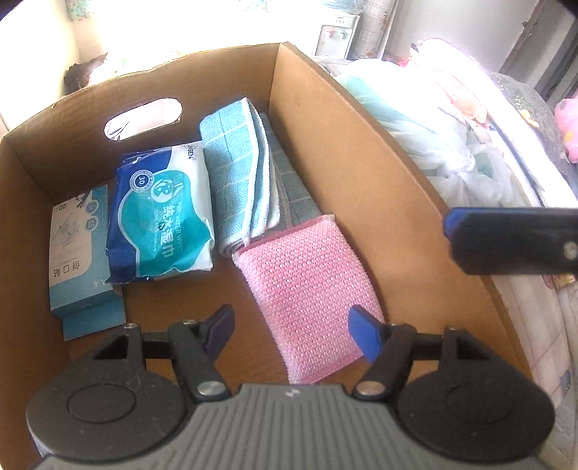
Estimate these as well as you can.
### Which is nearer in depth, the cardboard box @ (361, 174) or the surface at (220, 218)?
The cardboard box @ (361, 174).

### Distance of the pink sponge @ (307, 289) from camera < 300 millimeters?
Yep.

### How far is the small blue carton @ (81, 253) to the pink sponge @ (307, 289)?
Roughly 195 millimeters.

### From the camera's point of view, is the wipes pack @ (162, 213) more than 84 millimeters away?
Yep.

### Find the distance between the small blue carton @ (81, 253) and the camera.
Roughly 182 millimeters.

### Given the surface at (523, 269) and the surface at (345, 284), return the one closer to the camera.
The surface at (523, 269).

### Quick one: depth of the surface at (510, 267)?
Roughly 97 millimeters.

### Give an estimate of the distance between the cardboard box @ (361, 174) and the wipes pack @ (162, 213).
Roughly 148 millimeters.

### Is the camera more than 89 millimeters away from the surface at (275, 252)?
Yep.

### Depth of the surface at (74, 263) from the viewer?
Roughly 177 millimeters.

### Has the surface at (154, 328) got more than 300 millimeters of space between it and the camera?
Nope.

